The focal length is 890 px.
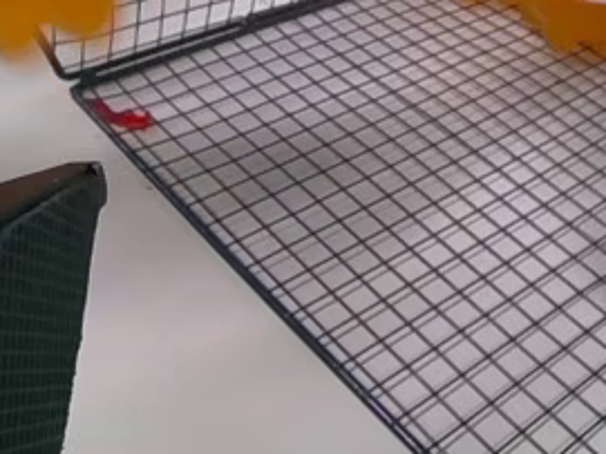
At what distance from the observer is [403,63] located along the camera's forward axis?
1.339 ft

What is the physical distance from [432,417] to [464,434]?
10mm

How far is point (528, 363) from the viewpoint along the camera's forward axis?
0.289m

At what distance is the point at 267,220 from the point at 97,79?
110mm

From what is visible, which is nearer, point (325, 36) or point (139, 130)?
point (139, 130)

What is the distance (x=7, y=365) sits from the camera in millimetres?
74

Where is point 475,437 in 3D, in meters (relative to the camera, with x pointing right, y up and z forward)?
(0.051, -0.062, 0.267)

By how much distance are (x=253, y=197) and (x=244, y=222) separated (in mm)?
13

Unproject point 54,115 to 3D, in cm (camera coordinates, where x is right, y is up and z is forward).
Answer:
(-10.1, 4.6, 35.8)

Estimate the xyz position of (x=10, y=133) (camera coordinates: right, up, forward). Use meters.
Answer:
(-0.115, 0.037, 0.347)

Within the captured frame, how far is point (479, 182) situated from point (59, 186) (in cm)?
27.8

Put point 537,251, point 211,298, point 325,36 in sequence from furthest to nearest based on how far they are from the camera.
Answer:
point 325,36
point 537,251
point 211,298

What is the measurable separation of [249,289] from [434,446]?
0.263 ft

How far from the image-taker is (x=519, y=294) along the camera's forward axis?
311mm

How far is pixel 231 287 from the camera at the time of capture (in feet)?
0.982

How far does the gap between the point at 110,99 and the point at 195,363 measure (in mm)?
142

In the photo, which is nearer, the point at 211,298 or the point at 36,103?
the point at 211,298

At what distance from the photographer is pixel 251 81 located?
0.389 m

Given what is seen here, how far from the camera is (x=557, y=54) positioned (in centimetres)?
42.5

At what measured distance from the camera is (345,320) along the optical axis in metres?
0.293

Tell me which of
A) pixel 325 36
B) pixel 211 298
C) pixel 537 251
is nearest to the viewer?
pixel 211 298

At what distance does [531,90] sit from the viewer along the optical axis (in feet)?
1.313
